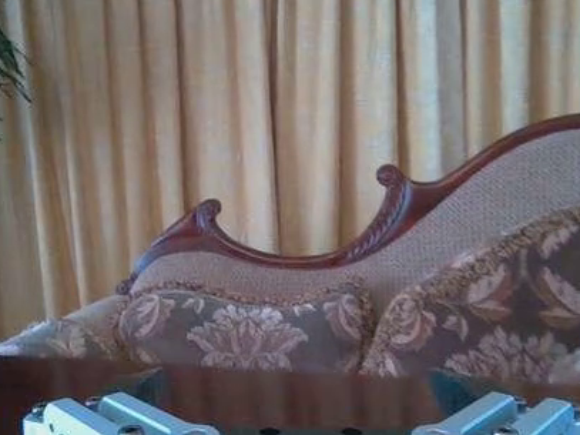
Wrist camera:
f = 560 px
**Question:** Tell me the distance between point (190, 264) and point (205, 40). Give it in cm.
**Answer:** roughly 102.2 centimetres

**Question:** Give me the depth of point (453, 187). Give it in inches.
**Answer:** The depth is 63.0 inches.

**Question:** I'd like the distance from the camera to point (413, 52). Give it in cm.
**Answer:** About 206.8 centimetres from the camera.

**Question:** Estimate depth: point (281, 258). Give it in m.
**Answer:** Estimated at 1.726 metres.

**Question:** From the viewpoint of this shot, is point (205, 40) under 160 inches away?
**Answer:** yes

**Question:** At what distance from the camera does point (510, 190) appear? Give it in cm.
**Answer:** The camera is 150.5 centimetres from point (510, 190).

